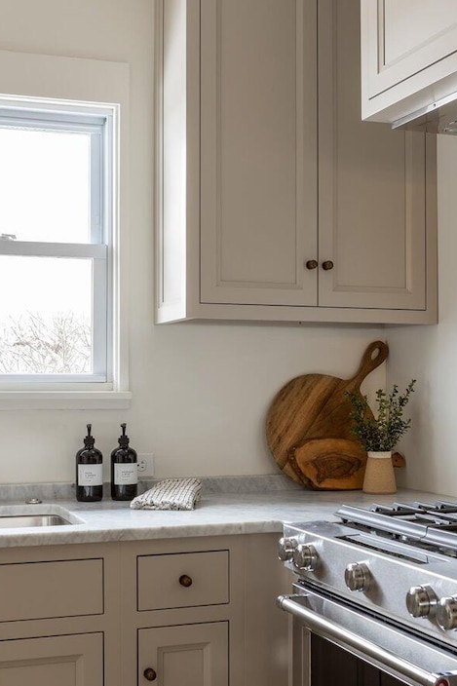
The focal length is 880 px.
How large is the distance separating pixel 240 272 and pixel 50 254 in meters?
0.61

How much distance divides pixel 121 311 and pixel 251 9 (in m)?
0.94

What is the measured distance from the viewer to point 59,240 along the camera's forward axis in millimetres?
2722

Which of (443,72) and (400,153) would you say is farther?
(400,153)

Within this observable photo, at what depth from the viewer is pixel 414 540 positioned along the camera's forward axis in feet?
5.64

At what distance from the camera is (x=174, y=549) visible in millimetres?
2047

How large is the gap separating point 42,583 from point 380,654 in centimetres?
79

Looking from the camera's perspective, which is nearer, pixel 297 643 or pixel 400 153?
pixel 297 643

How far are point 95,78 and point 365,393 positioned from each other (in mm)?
1302

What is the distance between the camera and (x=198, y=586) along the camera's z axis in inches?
81.2

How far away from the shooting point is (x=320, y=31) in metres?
2.57

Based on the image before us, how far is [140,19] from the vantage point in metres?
2.76

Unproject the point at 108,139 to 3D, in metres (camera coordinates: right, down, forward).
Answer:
(-0.37, -0.63, 2.75)

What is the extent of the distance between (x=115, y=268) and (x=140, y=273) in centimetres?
8

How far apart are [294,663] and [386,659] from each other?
0.51m

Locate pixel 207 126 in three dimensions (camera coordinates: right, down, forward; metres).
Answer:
(-0.06, -0.59, 2.44)

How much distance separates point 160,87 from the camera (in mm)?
2701

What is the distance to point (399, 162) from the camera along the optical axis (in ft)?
8.69

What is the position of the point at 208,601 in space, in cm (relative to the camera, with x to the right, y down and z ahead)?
(-5, 61, 207)

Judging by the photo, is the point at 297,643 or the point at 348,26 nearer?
the point at 297,643

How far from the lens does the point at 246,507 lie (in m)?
2.36
